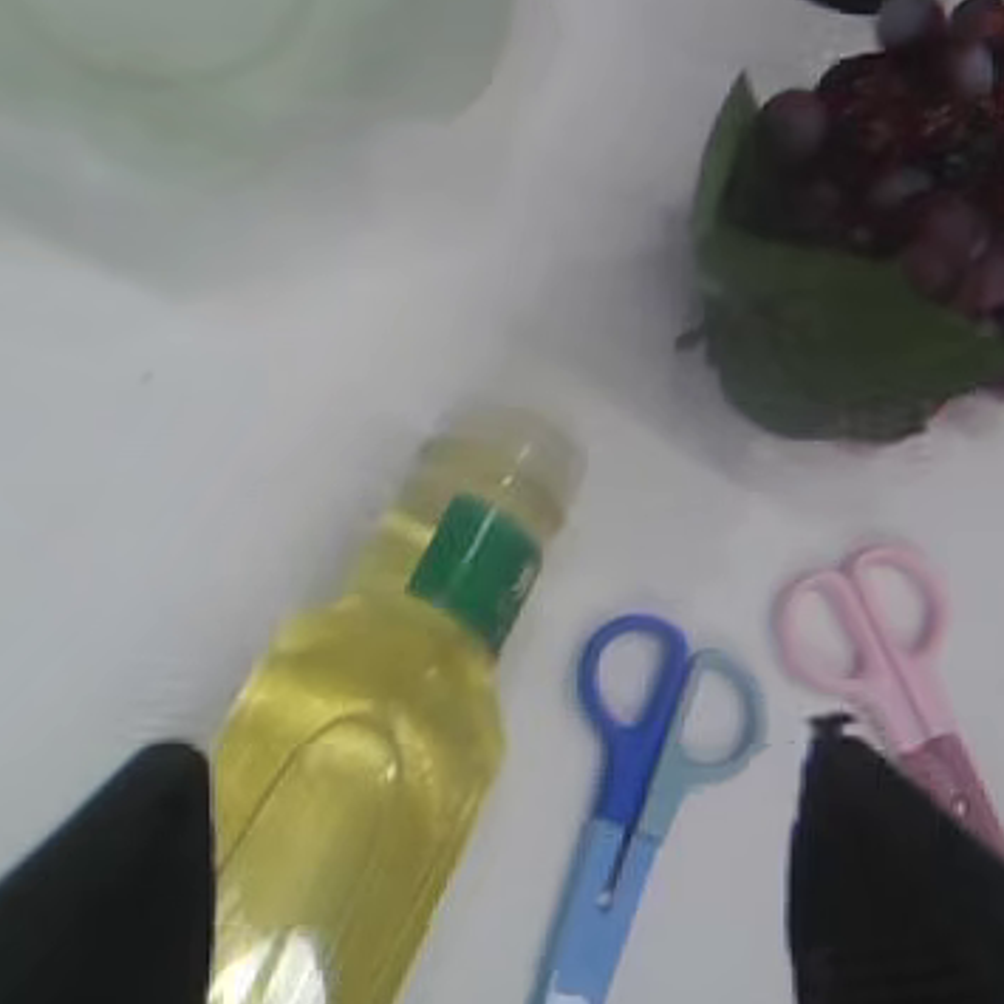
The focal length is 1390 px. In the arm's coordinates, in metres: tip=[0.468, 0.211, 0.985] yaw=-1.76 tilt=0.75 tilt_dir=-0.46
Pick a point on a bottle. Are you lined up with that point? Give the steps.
Bottle: at (352, 830)
Going straight down, the gripper lands at: (278, 916)
Gap right in the image ≈ 0.014 m
Gap up in the image ≈ 0.017 m
Image right, in the arm's axes = (cos(yaw), sin(yaw)) = (cos(-1.76), sin(-1.76)) = (-0.188, -0.982)
Image up, in the arm's axes = (-sin(yaw), cos(yaw)) = (0.982, -0.188)
Move = gap right * image right + gap up * image up = 0.014 * (-0.188, -0.982) + 0.017 * (0.982, -0.188) = (0.014, -0.017) m
Goal = tip + move = (0.468, 0.211) + (0.014, -0.017) = (0.482, 0.194) m
Distance to move = sqrt(0.014^2 + (-0.017)^2) = 0.022 m
Lined up (within 0.02 m)? 0.022 >= 0.02, so no
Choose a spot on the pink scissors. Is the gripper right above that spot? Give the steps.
Pink scissors: at (889, 671)
Going straight down, the gripper lands at: (278, 916)
Gap right in the image ≈ 0.168 m
Gap up in the image ≈ 0.069 m
Image right, in the arm's axes = (cos(yaw), sin(yaw)) = (cos(-1.76), sin(-1.76)) = (-0.188, -0.982)
Image up, in the arm's axes = (-sin(yaw), cos(yaw)) = (0.982, -0.188)
Move = gap right * image right + gap up * image up = 0.168 * (-0.188, -0.982) + 0.069 * (0.982, -0.188) = (0.036, -0.178) m
Goal = tip + move = (0.468, 0.211) + (0.036, -0.178) = (0.504, 0.033) m
Distance to move = sqrt(0.036^2 + (-0.178)^2) = 0.182 m
Lined up (within 0.02 m)? 0.182 >= 0.02, so no
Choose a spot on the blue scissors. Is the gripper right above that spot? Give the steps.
Blue scissors: at (620, 830)
Going straight down, the gripper lands at: (278, 916)
Gap right in the image ≈ 0.090 m
Gap up in the image ≈ 0.024 m
Image right, in the arm's axes = (cos(yaw), sin(yaw)) = (cos(-1.76), sin(-1.76)) = (-0.188, -0.982)
Image up, in the arm's axes = (-sin(yaw), cos(yaw)) = (0.982, -0.188)
Move = gap right * image right + gap up * image up = 0.090 * (-0.188, -0.982) + 0.024 * (0.982, -0.188) = (0.007, -0.093) m
Goal = tip + move = (0.468, 0.211) + (0.007, -0.093) = (0.475, 0.118) m
Distance to move = sqrt(0.007^2 + (-0.093)^2) = 0.093 m
Lined up (within 0.02 m)? 0.093 >= 0.02, so no
